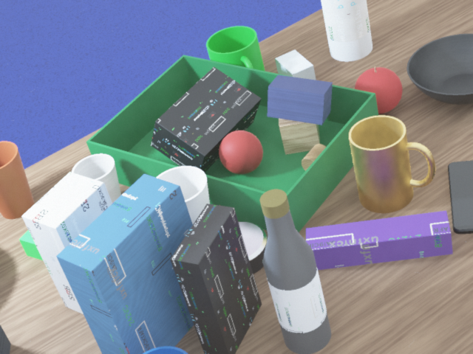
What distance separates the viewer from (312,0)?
3.241 m

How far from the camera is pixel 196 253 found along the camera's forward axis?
1039 mm

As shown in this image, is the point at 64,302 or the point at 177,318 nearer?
the point at 177,318

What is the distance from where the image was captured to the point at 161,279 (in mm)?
1113

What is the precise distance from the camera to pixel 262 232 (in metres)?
1.251

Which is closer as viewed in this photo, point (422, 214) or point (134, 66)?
point (422, 214)

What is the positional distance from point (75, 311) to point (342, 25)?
67.2 cm

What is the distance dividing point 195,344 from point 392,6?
84.2 centimetres

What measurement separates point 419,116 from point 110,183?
494 mm

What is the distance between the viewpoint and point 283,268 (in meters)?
1.028

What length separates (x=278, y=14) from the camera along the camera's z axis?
3.216m

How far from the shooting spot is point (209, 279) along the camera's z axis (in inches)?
41.48

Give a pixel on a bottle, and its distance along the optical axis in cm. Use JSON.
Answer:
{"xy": [293, 279], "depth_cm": 103.3}

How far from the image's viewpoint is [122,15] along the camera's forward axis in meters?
3.464

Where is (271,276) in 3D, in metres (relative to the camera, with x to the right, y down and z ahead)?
(0.040, 0.115, 1.043)

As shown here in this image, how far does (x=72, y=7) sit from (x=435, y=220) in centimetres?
269.2

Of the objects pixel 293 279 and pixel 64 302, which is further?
pixel 64 302

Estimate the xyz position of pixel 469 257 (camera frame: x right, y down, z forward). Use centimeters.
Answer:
(30.3, 10.5, 118.1)
